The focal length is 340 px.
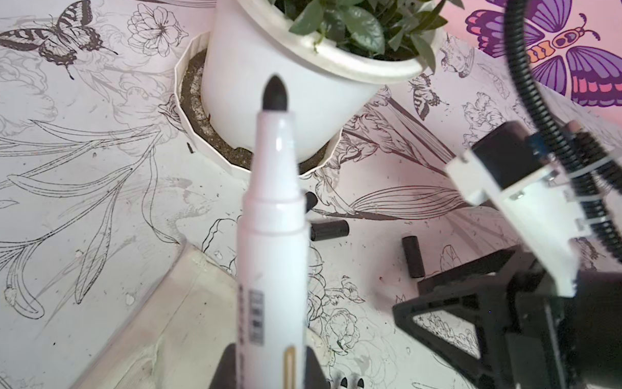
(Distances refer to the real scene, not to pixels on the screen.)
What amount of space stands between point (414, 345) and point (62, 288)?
0.27 metres

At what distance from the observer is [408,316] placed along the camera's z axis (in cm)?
25.8

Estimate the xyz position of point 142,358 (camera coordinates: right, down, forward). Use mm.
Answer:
(-103, 93, 205)

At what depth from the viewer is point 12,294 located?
19.0cm

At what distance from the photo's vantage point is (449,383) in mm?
309

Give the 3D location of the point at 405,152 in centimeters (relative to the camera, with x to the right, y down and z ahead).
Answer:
(10.3, -4.5, 40.1)

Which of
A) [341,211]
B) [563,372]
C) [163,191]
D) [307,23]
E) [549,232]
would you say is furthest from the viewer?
[341,211]

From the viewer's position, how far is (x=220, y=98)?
0.833ft

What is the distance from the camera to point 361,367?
27.8 centimetres

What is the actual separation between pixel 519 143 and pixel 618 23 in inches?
20.50

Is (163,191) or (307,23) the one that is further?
(163,191)

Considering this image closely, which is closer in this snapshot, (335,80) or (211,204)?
(335,80)

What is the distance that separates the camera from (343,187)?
1.114ft

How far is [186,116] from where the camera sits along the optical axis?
27.3 centimetres

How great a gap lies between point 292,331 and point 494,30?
2.133ft

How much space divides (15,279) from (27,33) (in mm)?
191

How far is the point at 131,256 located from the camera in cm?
22.9

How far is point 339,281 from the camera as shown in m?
0.30

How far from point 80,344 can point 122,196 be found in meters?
0.09

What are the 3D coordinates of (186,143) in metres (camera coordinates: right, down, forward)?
(-0.107, -0.041, 0.280)

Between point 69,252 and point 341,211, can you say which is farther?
point 341,211

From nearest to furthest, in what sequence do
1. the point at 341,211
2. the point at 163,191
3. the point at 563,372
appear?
the point at 563,372 < the point at 163,191 < the point at 341,211

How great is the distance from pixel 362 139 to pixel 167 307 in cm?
25.1
